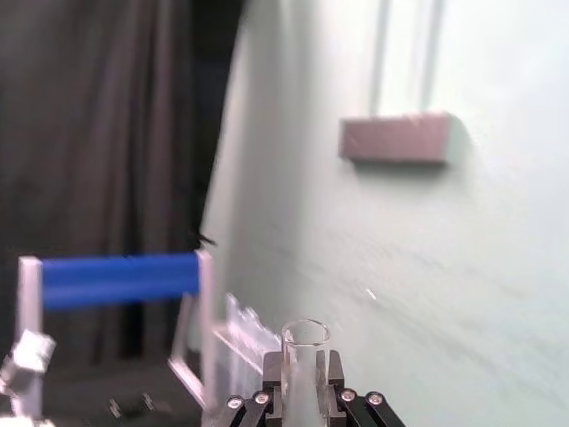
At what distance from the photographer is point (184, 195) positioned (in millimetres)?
1219

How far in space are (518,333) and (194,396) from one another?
0.637 meters

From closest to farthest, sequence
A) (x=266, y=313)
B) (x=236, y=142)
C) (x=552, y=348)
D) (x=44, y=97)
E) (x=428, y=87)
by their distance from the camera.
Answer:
(x=552, y=348), (x=428, y=87), (x=44, y=97), (x=266, y=313), (x=236, y=142)

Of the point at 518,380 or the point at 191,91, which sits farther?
the point at 191,91

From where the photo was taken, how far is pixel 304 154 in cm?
128.5

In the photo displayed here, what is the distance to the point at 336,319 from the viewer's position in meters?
1.073

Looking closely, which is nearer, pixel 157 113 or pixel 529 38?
pixel 529 38

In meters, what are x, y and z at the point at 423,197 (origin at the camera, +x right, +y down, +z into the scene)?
(0.295, -0.034, 0.842)

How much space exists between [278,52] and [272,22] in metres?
0.146

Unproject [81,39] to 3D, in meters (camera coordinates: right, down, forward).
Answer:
(-0.591, -0.506, 1.141)

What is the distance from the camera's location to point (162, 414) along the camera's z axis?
2.432 ft

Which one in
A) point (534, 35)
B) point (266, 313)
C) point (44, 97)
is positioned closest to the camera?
point (534, 35)

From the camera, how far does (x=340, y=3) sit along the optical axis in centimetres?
115.5

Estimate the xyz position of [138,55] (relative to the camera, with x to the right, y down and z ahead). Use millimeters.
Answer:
(-428, -464, 1155)

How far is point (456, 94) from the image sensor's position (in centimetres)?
78.8

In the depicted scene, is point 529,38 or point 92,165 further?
point 92,165

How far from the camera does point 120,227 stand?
1170mm

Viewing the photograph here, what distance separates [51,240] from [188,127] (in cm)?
53.1

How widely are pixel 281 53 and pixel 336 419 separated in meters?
1.470

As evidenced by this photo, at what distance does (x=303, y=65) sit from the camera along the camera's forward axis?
4.334ft

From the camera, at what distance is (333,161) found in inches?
44.93

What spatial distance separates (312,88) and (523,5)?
66.3 cm

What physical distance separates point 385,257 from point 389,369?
25.5cm
